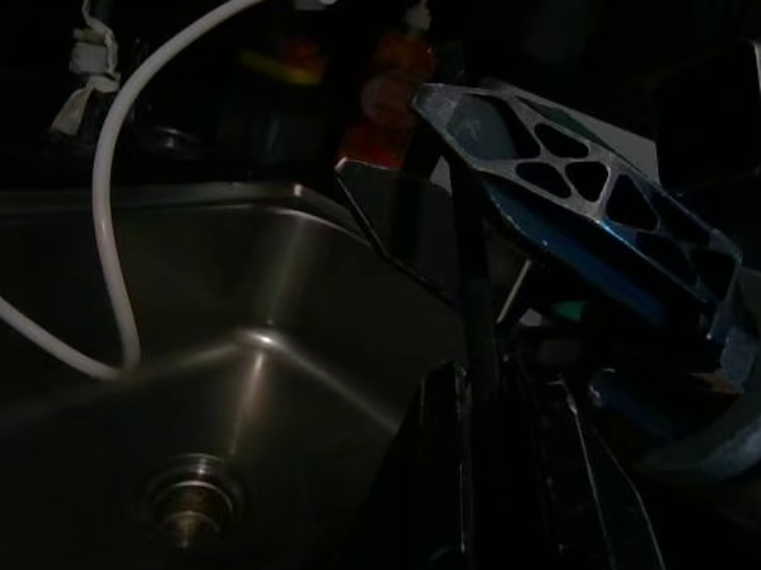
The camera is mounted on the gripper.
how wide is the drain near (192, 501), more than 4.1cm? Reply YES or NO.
YES.
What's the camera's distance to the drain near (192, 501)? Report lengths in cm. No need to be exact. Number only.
53
